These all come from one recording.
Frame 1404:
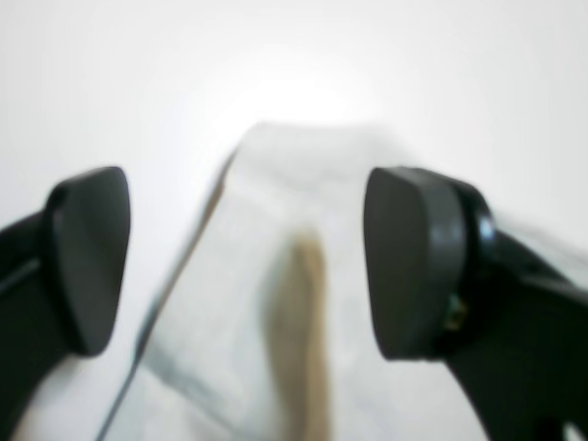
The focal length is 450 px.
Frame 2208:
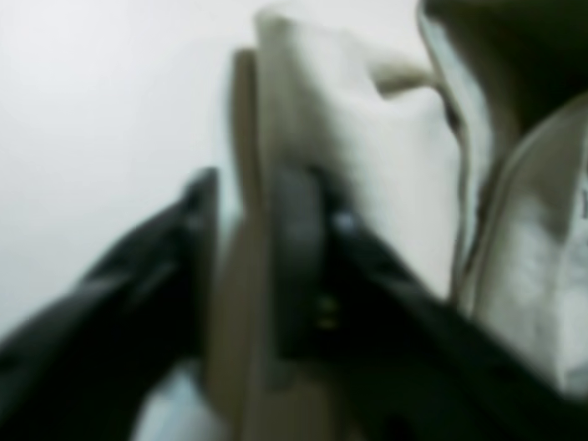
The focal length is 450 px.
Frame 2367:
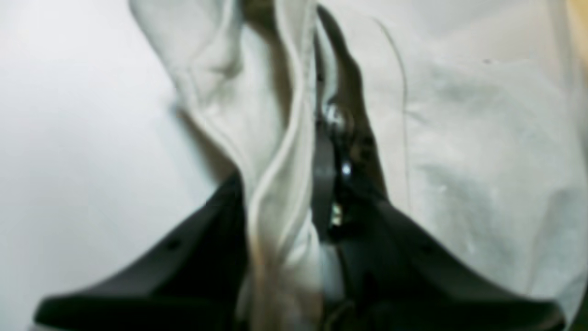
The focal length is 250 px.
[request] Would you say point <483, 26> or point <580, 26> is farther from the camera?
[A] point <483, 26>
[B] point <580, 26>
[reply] [B] point <580, 26>
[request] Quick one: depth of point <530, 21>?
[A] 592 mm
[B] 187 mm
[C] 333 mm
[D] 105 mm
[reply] [B] 187 mm
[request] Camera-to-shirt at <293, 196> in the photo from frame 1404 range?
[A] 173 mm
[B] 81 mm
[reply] [A] 173 mm
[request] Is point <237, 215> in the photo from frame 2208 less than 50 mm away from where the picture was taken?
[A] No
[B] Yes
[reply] [A] No
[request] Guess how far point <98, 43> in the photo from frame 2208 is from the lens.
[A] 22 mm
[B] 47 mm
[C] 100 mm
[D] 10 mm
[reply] [C] 100 mm
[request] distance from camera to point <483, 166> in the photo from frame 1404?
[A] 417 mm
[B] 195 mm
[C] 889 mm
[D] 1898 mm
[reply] [B] 195 mm
